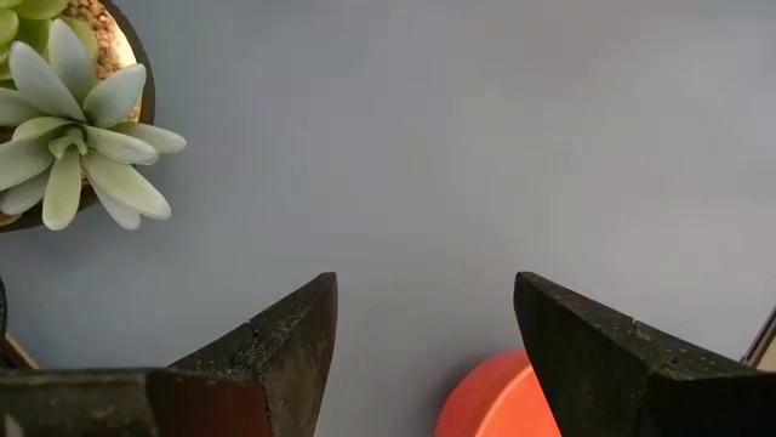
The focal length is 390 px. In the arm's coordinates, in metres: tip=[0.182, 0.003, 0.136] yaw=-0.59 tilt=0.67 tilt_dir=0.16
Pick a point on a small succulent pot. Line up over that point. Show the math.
Small succulent pot: pixel (61, 135)
Where the gripper would land: (291, 273)
Error right in the image ≈ -0.095 m
Error up in the image ≈ 0.047 m
Image right, in the arm's axes = (cos(yaw), sin(yaw)) = (cos(-0.59), sin(-0.59)) = (0.831, -0.556)
Image up, in the arm's axes = (-sin(yaw), cos(yaw)) = (0.556, 0.831)
Move = error right × image right + error up × image up = -0.095 × (0.831, -0.556) + 0.047 × (0.556, 0.831) = (-0.053, 0.092) m
Goal = tip + move = (0.182, 0.003) + (-0.053, 0.092) = (0.129, 0.095) m
Length of the move = √((-0.053)² + 0.092²) = 0.106 m
Lined up before moving (within 0.02 m)? 0.106 ≥ 0.02, so no
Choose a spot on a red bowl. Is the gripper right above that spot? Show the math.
Red bowl: pixel (497, 401)
Where the gripper would land: (291, 273)
Error right in the image ≈ 0.095 m
Error up in the image ≈ -0.069 m
Image right, in the arm's axes = (cos(yaw), sin(yaw)) = (cos(-0.59), sin(-0.59)) = (0.831, -0.556)
Image up, in the arm's axes = (-sin(yaw), cos(yaw)) = (0.556, 0.831)
Move = error right × image right + error up × image up = 0.095 × (0.831, -0.556) + (-0.069) × (0.556, 0.831) = (0.041, -0.110) m
Goal = tip + move = (0.182, 0.003) + (0.041, -0.110) = (0.223, -0.107) m
Length of the move = √(0.041² + (-0.110)²) = 0.117 m
Lined up (within 0.02 m)? 0.117 ≥ 0.02, so no
